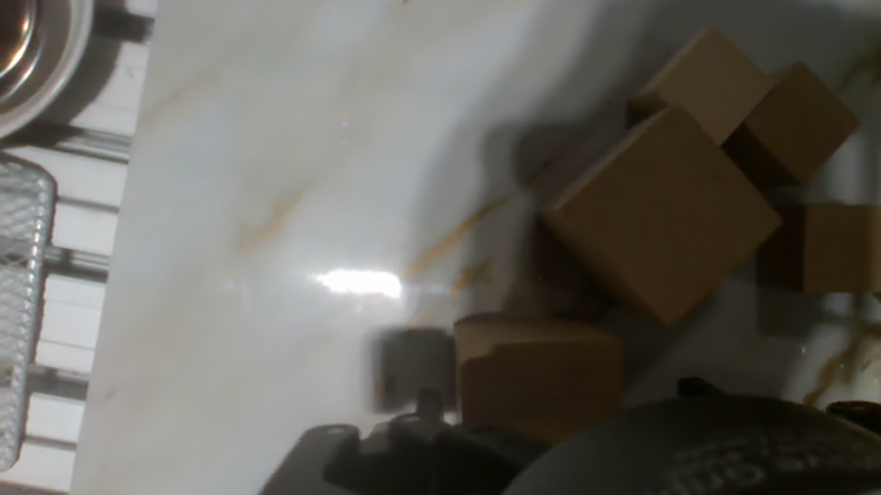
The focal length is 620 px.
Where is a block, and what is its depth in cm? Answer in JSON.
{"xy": [662, 217], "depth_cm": 18.9}
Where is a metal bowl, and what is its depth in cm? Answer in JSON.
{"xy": [35, 80], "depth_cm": 21.3}
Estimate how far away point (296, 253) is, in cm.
23.3
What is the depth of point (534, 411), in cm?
18.8
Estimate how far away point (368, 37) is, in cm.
23.2
